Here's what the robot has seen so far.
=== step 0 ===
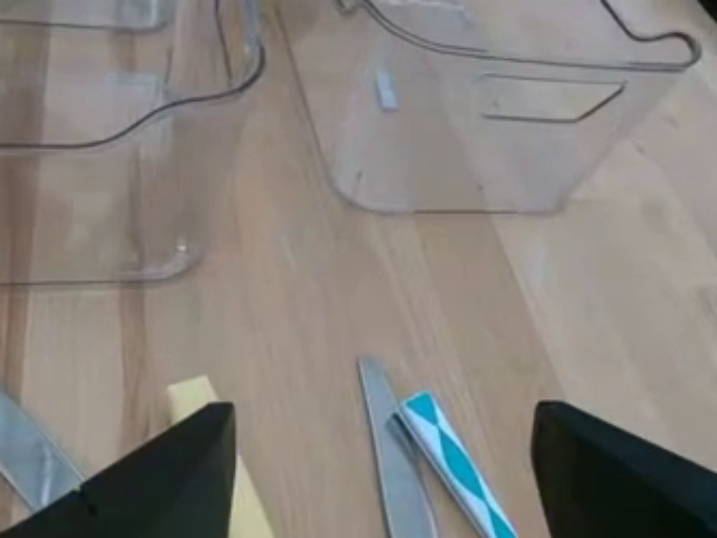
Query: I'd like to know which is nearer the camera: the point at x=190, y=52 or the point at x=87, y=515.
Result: point at x=87, y=515
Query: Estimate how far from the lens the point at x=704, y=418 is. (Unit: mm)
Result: 338
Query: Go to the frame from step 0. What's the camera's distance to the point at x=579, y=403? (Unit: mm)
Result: 323
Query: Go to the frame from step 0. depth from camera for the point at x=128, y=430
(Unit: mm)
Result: 256
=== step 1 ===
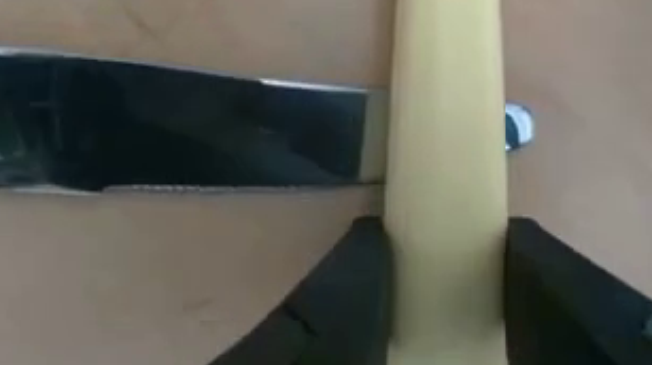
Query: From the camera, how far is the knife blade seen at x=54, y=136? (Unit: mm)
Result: 93
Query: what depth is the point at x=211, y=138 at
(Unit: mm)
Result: 98
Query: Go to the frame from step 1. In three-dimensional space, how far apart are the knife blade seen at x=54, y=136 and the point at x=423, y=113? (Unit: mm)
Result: 49
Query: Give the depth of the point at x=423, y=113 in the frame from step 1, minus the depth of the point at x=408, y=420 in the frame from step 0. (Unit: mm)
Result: -192
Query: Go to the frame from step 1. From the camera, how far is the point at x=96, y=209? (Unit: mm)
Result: 98
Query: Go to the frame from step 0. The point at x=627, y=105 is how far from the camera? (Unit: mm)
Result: 337
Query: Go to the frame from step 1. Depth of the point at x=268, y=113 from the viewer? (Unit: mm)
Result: 98
